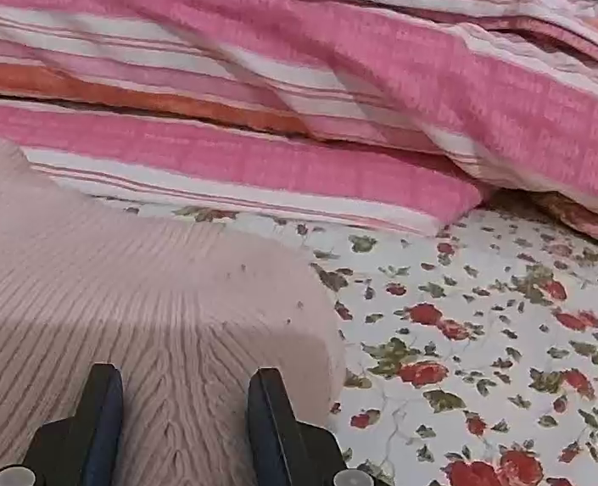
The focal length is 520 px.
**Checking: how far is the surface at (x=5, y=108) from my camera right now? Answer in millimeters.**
378

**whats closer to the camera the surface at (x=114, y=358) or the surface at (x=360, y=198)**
surface at (x=114, y=358)

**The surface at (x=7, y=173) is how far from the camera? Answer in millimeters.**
237

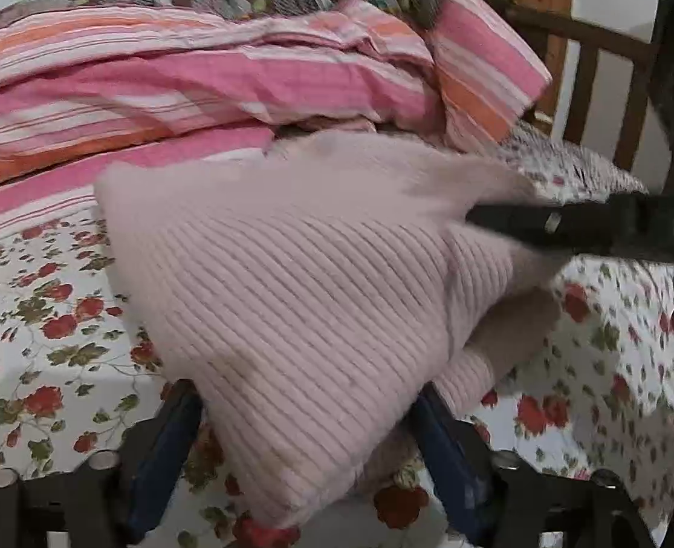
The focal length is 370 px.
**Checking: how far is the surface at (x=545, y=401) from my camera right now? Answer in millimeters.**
150

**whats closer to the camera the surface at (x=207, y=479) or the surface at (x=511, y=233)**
surface at (x=207, y=479)

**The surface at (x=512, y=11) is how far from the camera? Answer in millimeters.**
561

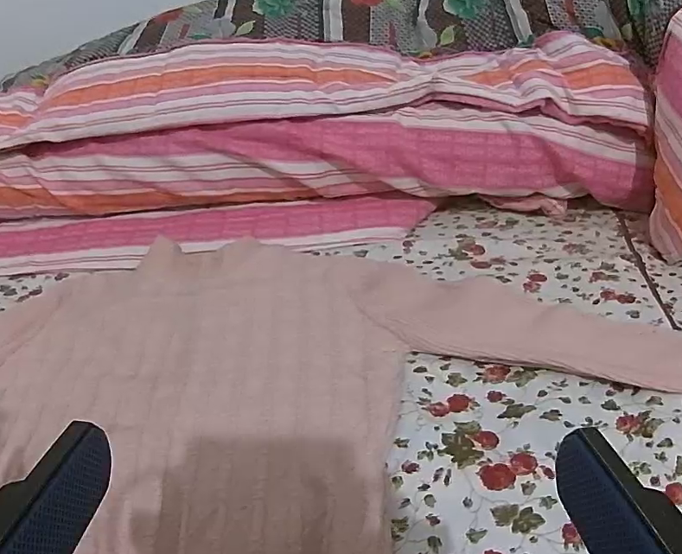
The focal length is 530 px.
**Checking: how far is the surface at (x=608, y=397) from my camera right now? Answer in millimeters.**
369

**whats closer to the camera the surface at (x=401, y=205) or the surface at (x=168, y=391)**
surface at (x=168, y=391)

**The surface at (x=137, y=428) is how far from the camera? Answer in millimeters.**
376

